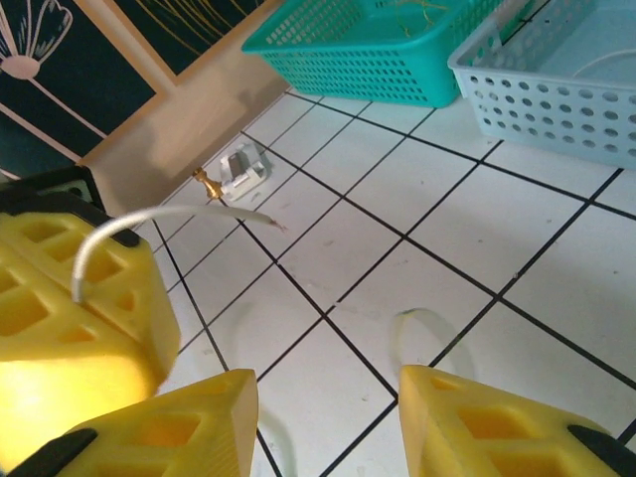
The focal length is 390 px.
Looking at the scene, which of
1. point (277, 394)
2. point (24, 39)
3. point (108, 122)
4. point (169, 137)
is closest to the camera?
point (277, 394)

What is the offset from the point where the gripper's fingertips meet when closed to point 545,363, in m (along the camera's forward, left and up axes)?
(0.146, -0.138, -0.040)

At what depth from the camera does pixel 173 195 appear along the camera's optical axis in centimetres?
63.6

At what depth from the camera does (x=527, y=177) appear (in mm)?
326

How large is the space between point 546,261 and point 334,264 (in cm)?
17.6

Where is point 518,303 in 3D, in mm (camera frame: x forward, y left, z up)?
(269, -138, -42)

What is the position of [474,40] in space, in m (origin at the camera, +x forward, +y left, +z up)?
(0.331, -0.133, 0.172)

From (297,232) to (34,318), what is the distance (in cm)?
34.7

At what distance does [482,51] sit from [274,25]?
14.17 inches

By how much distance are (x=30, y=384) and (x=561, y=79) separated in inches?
12.49

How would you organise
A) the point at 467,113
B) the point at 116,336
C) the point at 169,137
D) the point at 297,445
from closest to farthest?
the point at 116,336 < the point at 297,445 < the point at 467,113 < the point at 169,137

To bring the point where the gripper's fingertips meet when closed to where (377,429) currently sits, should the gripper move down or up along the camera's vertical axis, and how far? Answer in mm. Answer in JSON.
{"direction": "down", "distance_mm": 93}

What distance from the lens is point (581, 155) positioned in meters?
0.30

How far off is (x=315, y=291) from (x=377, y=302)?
65 mm

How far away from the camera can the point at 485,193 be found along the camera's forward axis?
33.7cm

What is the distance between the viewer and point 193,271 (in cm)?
48.1

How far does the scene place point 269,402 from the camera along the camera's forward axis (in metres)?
0.32

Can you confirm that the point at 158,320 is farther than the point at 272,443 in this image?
No

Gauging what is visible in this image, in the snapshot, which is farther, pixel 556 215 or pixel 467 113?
pixel 467 113

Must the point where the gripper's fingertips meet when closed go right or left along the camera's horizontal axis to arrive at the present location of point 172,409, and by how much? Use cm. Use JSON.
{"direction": "left", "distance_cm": 2.9}

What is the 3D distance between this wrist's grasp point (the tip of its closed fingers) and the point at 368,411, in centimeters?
20.3

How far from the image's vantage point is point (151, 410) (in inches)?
2.81

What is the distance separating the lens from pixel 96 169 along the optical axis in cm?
63.8

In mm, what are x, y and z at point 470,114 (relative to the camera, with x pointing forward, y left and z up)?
(405, -158, 132)

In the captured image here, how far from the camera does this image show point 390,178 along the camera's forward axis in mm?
406

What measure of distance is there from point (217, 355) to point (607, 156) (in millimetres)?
367
